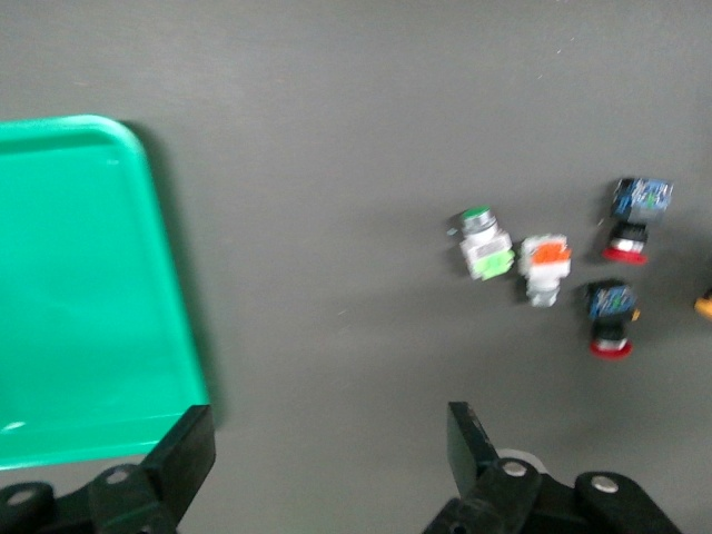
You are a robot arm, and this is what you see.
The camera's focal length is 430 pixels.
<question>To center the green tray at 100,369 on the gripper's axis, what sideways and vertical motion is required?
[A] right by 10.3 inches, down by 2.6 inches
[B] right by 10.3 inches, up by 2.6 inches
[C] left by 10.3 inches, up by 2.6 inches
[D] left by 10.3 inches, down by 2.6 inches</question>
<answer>[D] left by 10.3 inches, down by 2.6 inches</answer>
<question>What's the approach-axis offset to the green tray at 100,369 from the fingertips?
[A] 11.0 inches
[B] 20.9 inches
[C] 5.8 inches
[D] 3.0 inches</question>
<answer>[A] 11.0 inches</answer>
